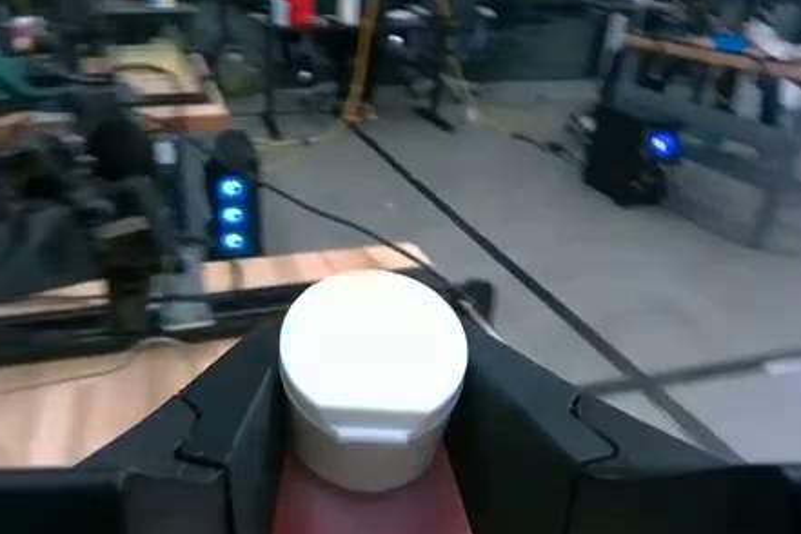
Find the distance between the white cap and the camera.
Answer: From the lens, the white cap is about 8.9cm away.
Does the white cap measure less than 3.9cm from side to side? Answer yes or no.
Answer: yes
